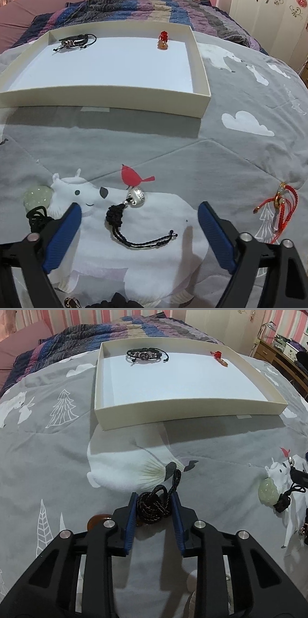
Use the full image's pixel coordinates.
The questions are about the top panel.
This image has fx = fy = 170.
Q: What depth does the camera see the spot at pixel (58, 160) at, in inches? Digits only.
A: 5.7
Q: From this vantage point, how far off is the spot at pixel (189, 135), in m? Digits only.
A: 0.168
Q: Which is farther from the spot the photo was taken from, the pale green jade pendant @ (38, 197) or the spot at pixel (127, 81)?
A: spot at pixel (127, 81)
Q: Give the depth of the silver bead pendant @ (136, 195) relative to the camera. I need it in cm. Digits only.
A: 13.4
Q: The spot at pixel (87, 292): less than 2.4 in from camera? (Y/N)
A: N
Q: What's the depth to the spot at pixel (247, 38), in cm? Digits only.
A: 77.7
